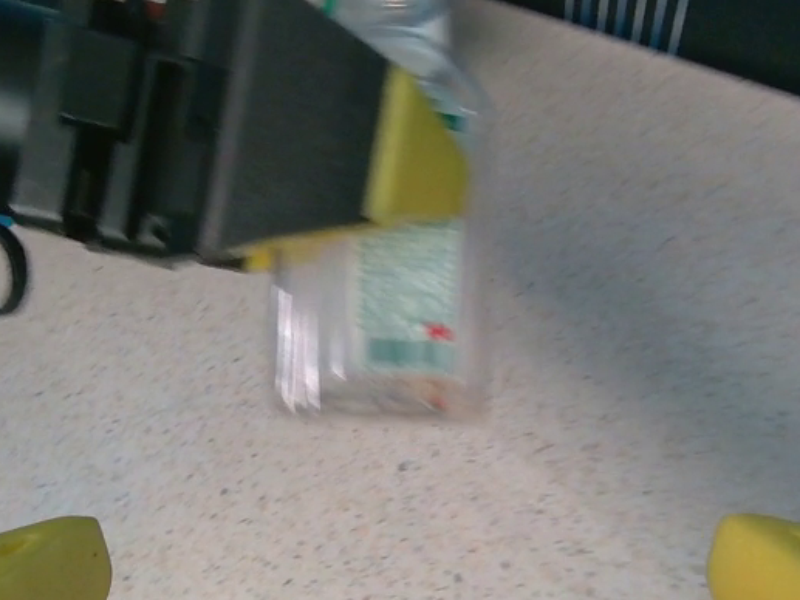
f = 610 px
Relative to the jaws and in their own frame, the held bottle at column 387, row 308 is 0.4 cm to the left, 0.6 cm up and 7.4 cm forward.
